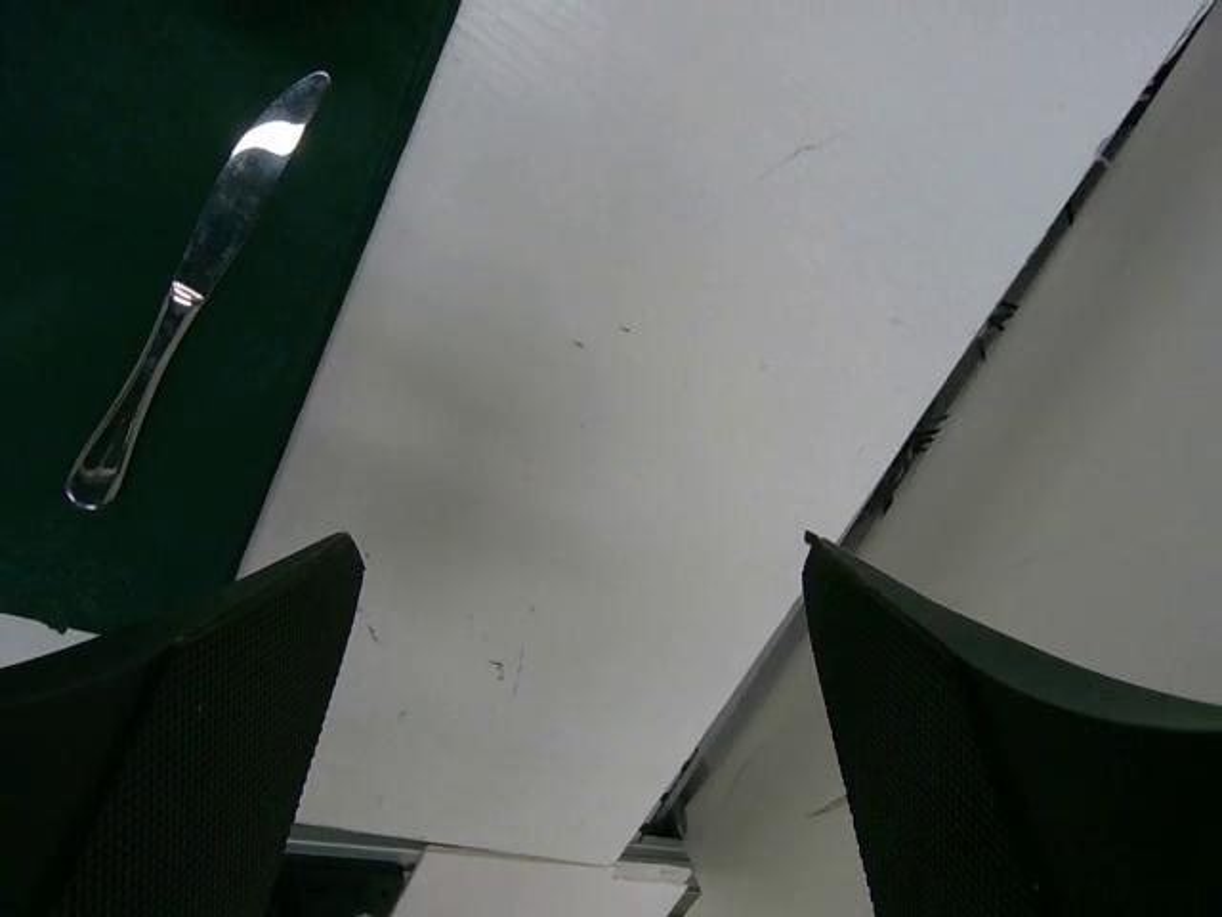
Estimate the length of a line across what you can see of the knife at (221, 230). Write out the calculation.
True span ≈ 18.2 cm
Edge pixels: (79, 505), (299, 81)
Span in the image = √((299 - 79)² + (505 - 81)²) = 478 px
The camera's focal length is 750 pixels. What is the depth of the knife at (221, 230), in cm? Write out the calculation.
Depth = focal length × true span / span in the image = 750 × 18.2 / 478 = 28.6 cm
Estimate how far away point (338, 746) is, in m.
0.387
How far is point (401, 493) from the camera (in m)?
0.336
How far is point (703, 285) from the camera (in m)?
0.335
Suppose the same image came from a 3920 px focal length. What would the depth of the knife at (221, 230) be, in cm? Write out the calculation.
Depth = focal length × true span / span in the image = 3920 × 18.2 / 478 = 149.3 cm
